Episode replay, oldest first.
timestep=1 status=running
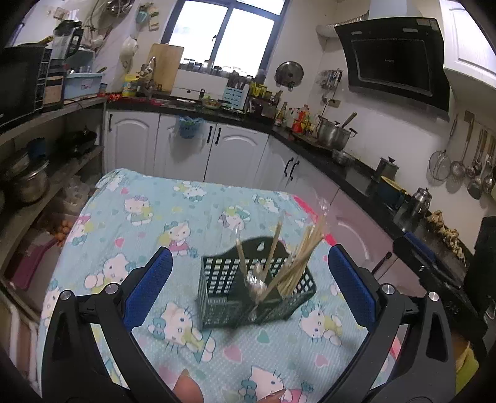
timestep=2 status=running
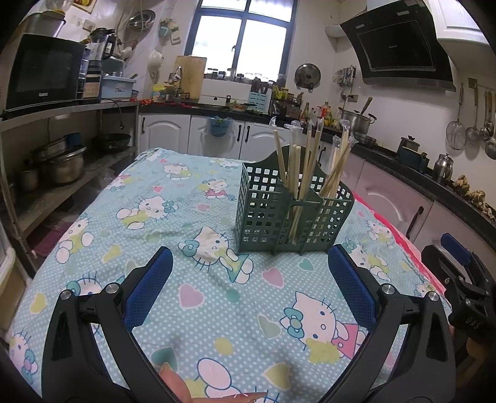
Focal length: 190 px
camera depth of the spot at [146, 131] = 50.4 inches.
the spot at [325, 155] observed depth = 41.4 inches.
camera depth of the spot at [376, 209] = 25.2 inches.
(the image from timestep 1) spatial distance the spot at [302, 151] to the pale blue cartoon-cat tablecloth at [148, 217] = 33.6 inches.
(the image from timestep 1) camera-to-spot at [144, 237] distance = 15.6 inches.
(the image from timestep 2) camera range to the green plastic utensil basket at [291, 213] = 10.7 inches.
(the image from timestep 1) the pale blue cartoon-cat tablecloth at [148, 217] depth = 18.0 inches.
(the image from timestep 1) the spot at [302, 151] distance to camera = 40.0 inches.
